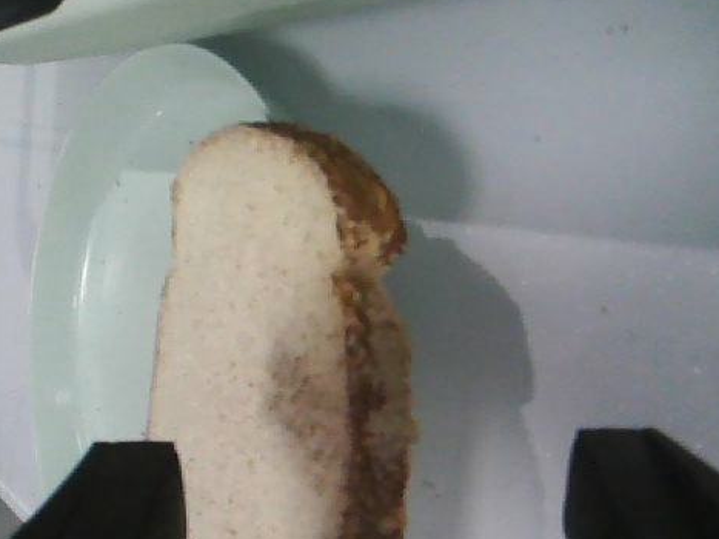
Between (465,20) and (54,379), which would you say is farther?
(54,379)

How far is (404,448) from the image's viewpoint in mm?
137

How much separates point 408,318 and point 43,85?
0.863 feet

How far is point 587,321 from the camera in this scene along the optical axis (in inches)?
5.73

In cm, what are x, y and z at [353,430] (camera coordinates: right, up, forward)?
(-0.1, -2.9, 13.5)

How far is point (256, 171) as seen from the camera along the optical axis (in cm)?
16.5

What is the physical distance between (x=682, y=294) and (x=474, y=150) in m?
0.05

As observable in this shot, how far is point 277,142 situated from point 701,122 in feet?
0.26

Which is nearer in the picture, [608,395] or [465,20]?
[608,395]

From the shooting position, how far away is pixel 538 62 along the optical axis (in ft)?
0.51

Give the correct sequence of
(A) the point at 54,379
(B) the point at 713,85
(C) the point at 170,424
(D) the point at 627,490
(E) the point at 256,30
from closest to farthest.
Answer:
(D) the point at 627,490
(B) the point at 713,85
(C) the point at 170,424
(E) the point at 256,30
(A) the point at 54,379

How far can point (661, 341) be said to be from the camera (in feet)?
0.44

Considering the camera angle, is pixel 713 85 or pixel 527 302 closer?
pixel 713 85

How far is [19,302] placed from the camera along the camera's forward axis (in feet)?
1.24

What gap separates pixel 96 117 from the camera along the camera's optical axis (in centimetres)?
25.9

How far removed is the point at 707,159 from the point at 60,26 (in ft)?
0.52

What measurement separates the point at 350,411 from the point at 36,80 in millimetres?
302

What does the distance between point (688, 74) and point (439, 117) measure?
0.180 ft

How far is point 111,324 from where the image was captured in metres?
0.29

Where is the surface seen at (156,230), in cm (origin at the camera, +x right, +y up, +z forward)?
(-7.0, 1.3, 26.2)

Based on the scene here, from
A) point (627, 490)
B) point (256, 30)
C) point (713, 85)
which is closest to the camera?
point (627, 490)

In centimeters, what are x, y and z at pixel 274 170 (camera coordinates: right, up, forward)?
(-1.8, 2.1, 15.8)

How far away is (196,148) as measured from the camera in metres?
0.19
